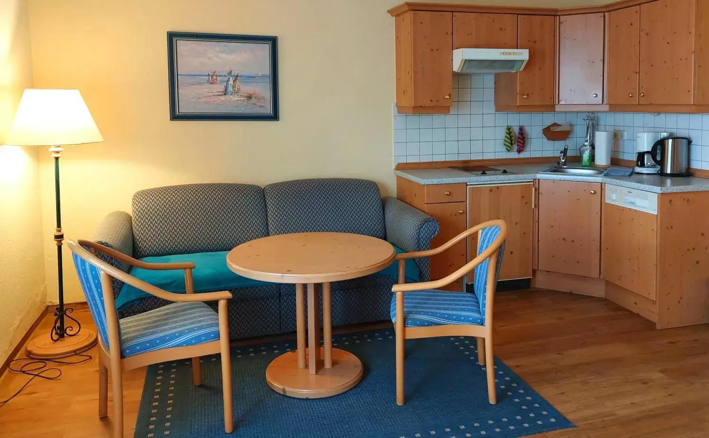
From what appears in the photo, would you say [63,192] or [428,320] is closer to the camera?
[428,320]

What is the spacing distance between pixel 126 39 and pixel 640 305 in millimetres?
3546

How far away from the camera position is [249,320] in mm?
3666

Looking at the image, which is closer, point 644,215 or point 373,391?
point 373,391

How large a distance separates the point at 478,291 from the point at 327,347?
770 mm

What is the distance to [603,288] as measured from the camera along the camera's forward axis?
4.43 metres

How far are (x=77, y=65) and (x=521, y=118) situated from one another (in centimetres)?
309

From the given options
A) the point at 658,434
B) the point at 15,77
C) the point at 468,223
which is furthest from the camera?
the point at 468,223

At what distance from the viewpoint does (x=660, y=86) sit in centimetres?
408

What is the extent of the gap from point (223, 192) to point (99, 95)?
38.0 inches

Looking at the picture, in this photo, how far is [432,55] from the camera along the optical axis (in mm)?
4363

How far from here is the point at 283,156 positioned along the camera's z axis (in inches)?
177

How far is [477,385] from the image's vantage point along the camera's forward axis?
123 inches

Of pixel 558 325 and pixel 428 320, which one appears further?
pixel 558 325

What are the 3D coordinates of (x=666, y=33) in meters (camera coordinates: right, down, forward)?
(1.88, -1.12, 4.01)

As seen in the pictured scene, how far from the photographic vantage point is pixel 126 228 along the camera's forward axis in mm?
3844

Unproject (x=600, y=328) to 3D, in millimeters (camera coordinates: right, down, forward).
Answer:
(1437, 640, 3885)

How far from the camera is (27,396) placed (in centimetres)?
309

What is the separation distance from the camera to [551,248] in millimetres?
4527

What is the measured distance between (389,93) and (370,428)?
259cm

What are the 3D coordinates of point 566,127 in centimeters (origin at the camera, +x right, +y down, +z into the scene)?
(158, -69, 495)

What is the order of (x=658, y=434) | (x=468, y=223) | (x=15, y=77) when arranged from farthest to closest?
(x=468, y=223) > (x=15, y=77) > (x=658, y=434)

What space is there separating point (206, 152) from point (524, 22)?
2.32m
